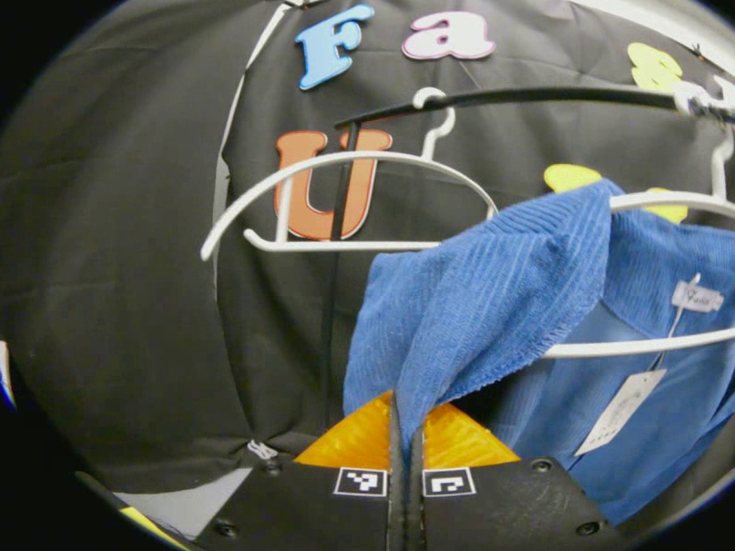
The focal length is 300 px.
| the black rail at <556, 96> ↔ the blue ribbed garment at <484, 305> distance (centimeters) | 18.0 |
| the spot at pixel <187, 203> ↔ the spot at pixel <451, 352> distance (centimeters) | 75.4 |
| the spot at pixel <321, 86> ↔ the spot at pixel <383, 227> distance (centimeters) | 44.3 |
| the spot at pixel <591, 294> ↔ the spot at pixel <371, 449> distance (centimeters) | 10.3 |
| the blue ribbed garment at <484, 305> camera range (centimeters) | 10.0 |
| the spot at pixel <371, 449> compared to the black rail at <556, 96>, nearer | spot at pixel <371, 449> |
